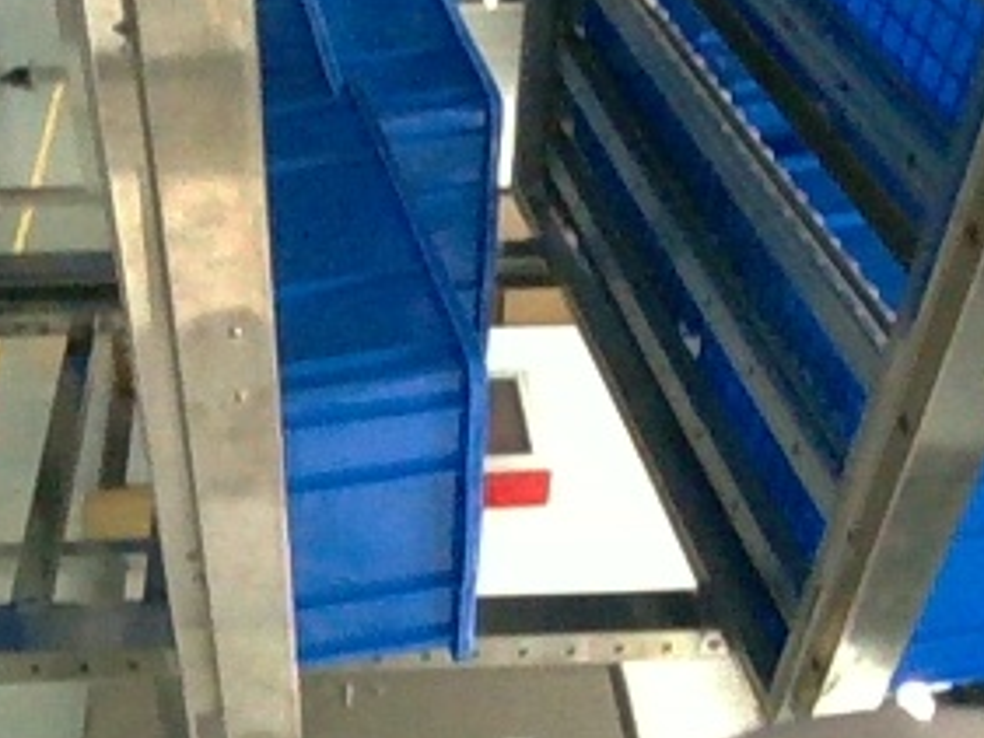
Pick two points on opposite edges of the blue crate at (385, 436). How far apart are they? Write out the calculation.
True size ≈ 50.4 cm
Edges: (365, 109), (399, 653)
Apparent size = sqrt((399 - 365)^2 + (653 - 109)^2) = 545 px
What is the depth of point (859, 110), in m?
1.077
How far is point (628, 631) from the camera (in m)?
1.468
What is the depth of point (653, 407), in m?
1.674
